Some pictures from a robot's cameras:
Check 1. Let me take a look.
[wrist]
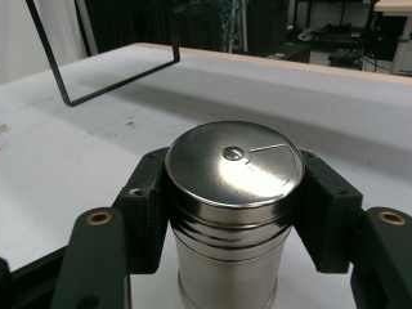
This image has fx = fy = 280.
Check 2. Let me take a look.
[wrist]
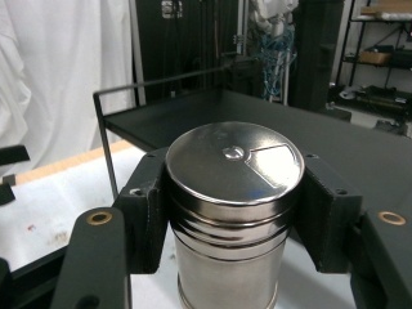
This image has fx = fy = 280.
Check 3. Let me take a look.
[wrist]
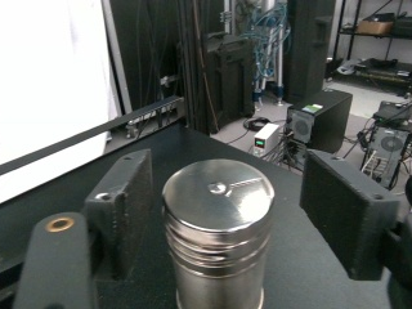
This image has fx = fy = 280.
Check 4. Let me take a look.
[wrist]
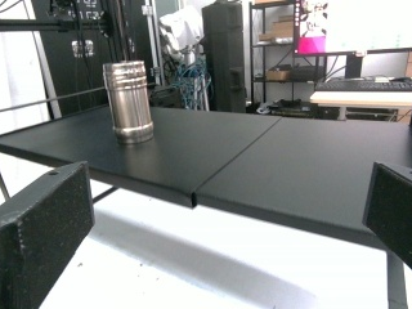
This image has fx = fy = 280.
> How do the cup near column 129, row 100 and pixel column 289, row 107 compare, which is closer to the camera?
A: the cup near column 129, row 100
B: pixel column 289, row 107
A: the cup near column 129, row 100
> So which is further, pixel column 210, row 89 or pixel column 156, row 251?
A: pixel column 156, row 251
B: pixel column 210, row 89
B: pixel column 210, row 89
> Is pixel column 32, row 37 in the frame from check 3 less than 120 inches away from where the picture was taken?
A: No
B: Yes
B: Yes
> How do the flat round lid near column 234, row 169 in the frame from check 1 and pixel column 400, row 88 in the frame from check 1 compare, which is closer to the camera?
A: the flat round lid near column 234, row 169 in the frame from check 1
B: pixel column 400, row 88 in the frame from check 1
A: the flat round lid near column 234, row 169 in the frame from check 1
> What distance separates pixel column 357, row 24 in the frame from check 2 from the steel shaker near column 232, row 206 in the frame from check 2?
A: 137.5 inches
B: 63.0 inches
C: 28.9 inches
A: 137.5 inches
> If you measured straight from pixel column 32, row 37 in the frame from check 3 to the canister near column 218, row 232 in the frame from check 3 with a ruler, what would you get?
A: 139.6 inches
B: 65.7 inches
B: 65.7 inches
